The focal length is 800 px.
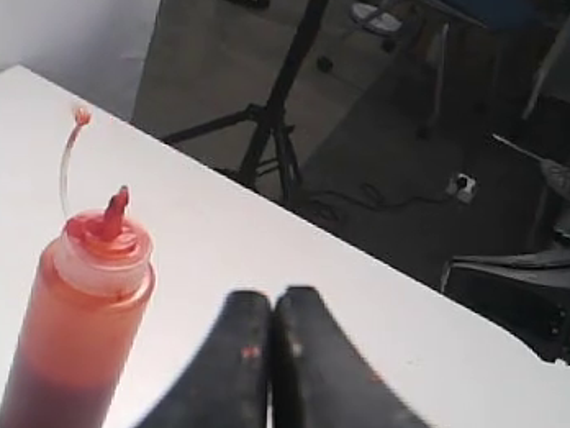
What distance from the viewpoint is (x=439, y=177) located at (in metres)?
2.791

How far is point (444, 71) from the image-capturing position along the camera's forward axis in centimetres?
300.6

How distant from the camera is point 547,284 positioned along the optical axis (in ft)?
1.529

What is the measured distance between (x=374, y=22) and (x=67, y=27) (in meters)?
2.810

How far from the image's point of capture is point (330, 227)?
2.333 metres

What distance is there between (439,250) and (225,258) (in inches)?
69.37

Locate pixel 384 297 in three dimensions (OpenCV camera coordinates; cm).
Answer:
(9.8, 8.2, 80.8)

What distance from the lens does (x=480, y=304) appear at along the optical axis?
485 mm

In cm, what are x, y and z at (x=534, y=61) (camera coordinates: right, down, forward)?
(110.0, -67.3, 356.0)

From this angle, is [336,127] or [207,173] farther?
[336,127]

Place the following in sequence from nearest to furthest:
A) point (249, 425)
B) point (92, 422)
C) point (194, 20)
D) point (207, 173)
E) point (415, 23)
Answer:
1. point (249, 425)
2. point (92, 422)
3. point (207, 173)
4. point (194, 20)
5. point (415, 23)

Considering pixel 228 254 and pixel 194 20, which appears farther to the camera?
pixel 194 20

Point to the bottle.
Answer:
(74,332)

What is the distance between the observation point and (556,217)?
9.332 feet

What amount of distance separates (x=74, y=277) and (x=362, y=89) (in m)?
2.745

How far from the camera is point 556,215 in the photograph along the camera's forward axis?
2.848 meters

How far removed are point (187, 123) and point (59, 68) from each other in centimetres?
151.6

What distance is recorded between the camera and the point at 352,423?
0.080m
